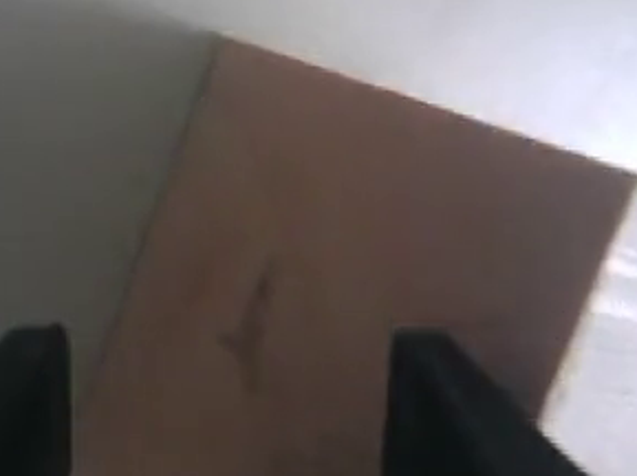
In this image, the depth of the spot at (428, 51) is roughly 0.205 metres.
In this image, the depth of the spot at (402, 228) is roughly 0.127 metres.
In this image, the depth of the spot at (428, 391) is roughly 0.105 metres.
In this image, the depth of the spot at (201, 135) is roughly 0.171 metres.
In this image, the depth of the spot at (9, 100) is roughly 0.154 metres.
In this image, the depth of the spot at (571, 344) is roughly 0.109 metres.
